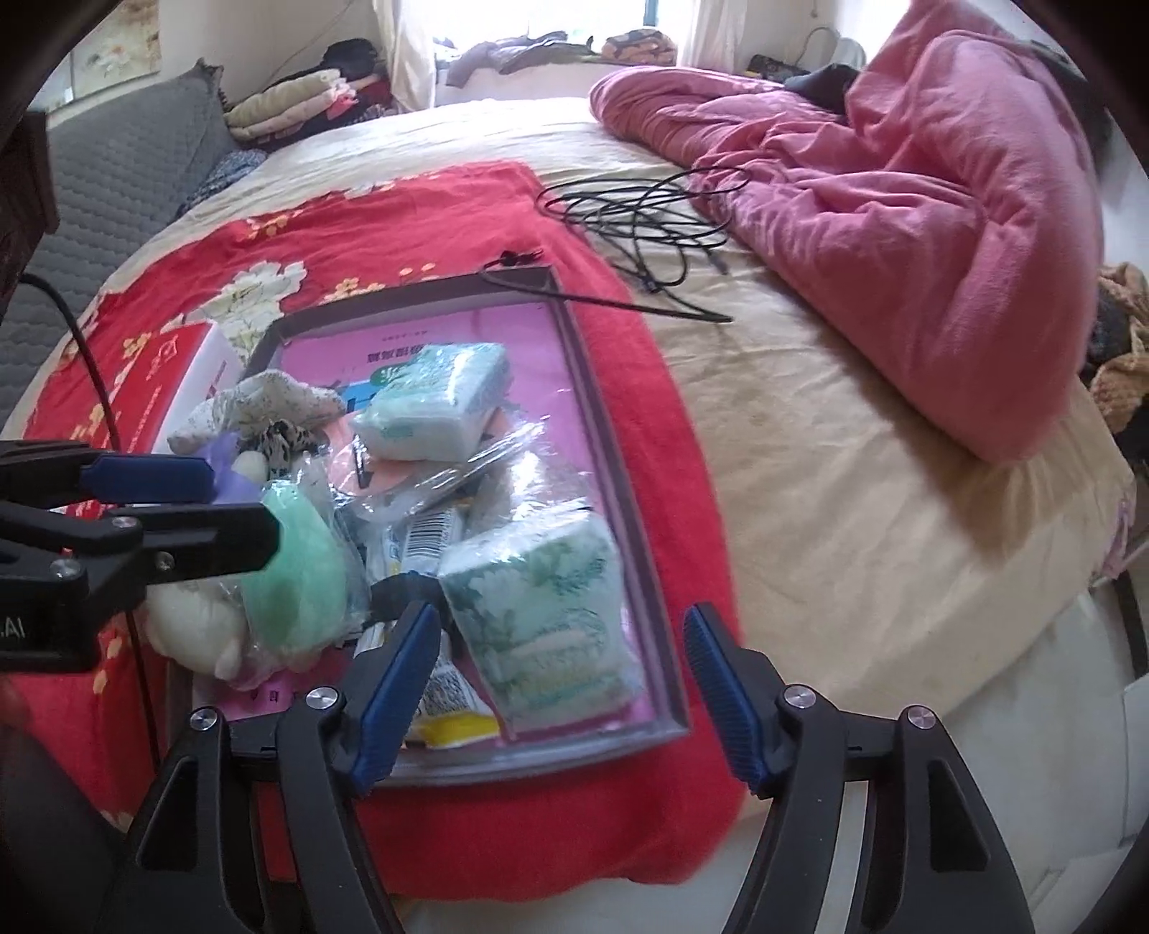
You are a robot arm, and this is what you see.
**Question:** Width across the tissue pack @ <546, 611>, please. (in metres) Reply in plain English.
**Answer:** 0.054 meters

